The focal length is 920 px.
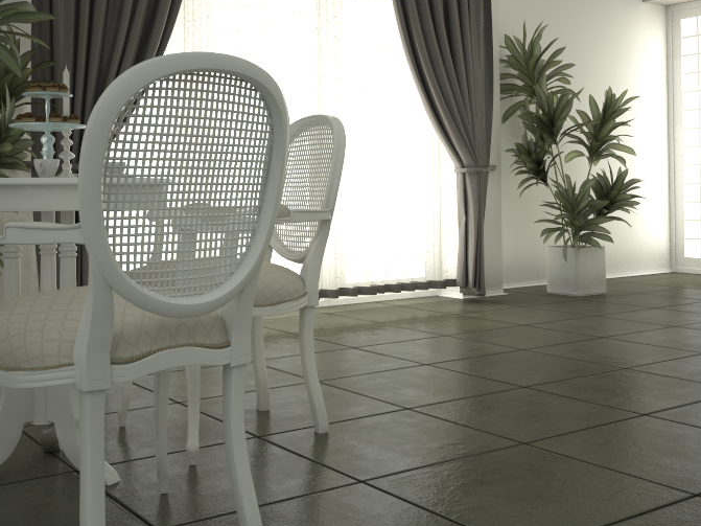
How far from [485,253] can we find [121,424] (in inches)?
162

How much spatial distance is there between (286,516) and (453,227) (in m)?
4.48

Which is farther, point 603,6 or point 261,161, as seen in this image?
point 603,6

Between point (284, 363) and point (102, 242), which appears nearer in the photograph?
point (102, 242)

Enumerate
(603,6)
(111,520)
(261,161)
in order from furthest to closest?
(603,6) > (111,520) > (261,161)

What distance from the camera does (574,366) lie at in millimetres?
4131

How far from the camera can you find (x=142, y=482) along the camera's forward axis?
2601 millimetres

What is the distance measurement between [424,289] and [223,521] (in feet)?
13.9

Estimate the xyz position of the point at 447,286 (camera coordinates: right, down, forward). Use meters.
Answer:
(0.70, 0.16, 6.65)

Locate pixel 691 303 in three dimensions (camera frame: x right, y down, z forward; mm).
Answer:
(2315, 275, 6260)

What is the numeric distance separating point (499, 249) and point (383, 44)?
182 centimetres

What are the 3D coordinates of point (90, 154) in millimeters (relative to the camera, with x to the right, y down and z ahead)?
(-472, -198, 1678)

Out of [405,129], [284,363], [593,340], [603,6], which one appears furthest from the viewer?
[603,6]

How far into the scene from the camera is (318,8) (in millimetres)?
5819

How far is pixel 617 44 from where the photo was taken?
8061mm

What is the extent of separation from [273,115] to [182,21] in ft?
12.0

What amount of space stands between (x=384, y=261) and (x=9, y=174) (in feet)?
8.14

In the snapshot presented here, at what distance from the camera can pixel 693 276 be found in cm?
815

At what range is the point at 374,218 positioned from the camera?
615cm

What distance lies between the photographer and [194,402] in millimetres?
2754

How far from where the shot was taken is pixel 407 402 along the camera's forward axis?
350cm

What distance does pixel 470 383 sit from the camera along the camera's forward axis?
12.5 ft
